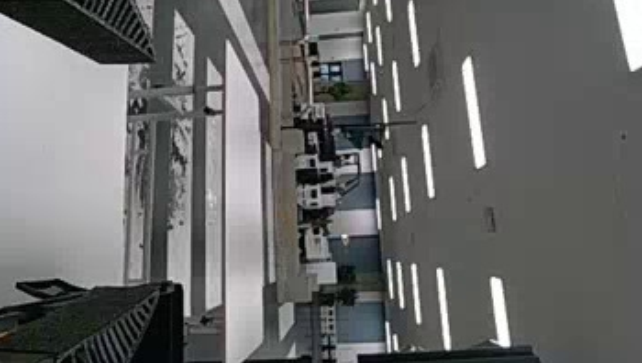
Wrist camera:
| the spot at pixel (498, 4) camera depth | 12.6 ft |
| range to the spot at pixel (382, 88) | 24.8 ft |
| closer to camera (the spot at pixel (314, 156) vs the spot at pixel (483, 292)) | the spot at pixel (483, 292) |
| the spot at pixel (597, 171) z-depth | 8.5 ft |
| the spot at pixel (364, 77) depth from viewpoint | 27.7 ft |
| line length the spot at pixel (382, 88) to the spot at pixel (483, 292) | 14.1 ft |
